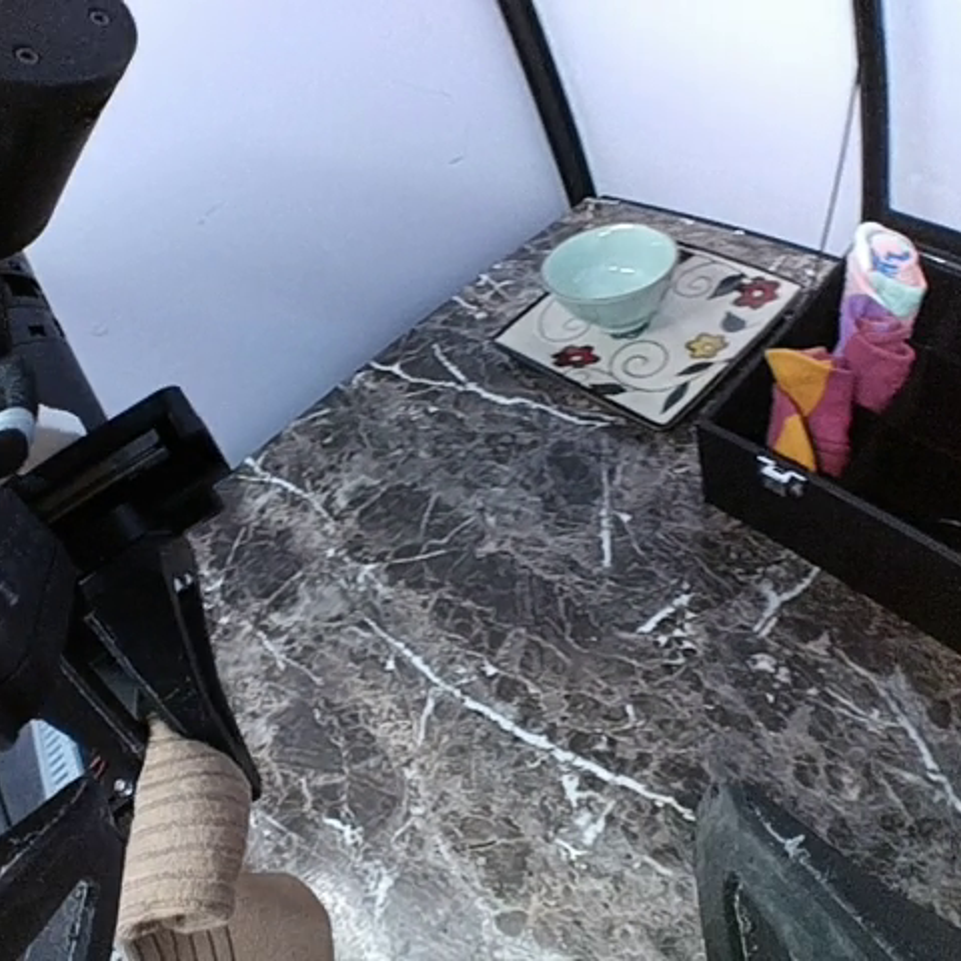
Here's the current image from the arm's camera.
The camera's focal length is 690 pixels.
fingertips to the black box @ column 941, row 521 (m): 0.395
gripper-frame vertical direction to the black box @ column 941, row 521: down
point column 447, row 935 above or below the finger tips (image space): below
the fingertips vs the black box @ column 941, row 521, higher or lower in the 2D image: lower
